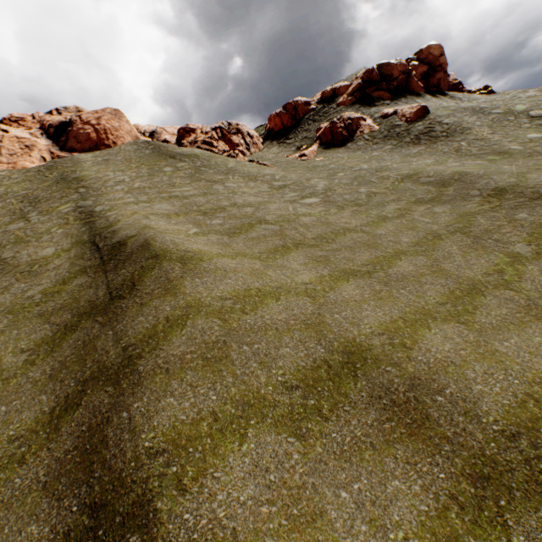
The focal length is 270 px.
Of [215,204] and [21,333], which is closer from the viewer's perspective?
[21,333]

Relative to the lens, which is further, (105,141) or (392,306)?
(105,141)

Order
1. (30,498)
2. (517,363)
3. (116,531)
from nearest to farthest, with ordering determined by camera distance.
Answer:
(116,531) < (30,498) < (517,363)

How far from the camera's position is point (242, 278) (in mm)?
9750

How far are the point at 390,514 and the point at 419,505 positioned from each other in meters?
0.58

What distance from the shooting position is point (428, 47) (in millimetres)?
41406

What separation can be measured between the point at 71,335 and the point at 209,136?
1168 inches

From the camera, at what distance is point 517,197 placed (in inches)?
571

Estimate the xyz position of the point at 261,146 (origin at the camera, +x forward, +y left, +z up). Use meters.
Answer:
(41.88, 1.50, 19.17)

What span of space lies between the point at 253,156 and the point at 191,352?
117 ft

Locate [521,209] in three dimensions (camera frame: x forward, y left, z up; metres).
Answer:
(13.63, -12.59, 3.09)

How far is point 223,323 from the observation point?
7.64 m

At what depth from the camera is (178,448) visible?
521 cm

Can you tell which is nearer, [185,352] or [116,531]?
[116,531]

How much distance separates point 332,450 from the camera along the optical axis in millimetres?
5582

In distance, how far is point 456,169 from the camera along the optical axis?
63.6ft

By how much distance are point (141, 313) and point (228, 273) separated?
3.14 m

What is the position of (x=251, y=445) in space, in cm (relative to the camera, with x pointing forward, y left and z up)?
(538, 40, -347)

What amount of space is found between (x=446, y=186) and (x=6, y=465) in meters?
23.0

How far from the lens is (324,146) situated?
33.2 meters

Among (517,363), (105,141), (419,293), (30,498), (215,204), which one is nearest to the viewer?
(30,498)

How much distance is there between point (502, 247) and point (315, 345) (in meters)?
10.1

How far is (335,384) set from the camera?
6727 mm
